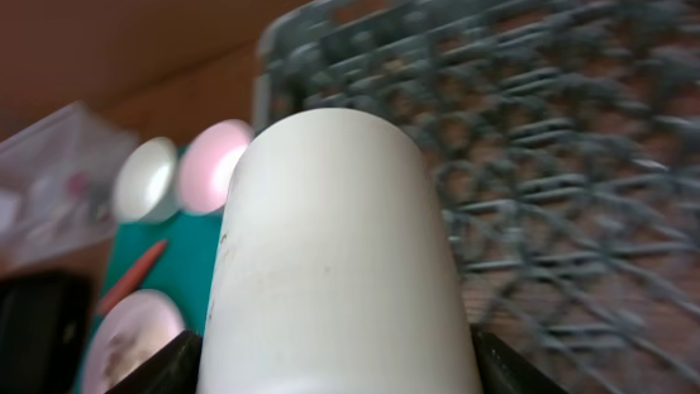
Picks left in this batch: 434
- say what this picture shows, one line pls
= A close-up wrist-camera view of a white rounded object at the gripper, with a grey lattice crate and some tableware-like items on a teal mat behind it.
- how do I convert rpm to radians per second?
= Multiply the rpm by 2π/60, which is about 0.1047.
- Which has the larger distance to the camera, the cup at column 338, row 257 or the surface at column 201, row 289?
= surface at column 201, row 289
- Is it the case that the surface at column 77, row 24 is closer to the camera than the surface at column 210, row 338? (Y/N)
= N
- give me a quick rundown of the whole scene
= A smooth white rounded object fills the foreground, between dark gripper fingers at the bottom edge. Behind it, a grey lattice crate takes up the right side, and a teal mat on the left has cup-like items, a pale pink dish and an orange-red tapered item. A clear plastic container and a black object sit at the far left, all on a brown surface.
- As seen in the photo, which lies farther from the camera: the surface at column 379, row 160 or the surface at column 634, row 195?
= surface at column 634, row 195
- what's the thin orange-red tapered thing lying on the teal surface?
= Looks like a carrot
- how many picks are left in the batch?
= There are 434 picks left in the batch.
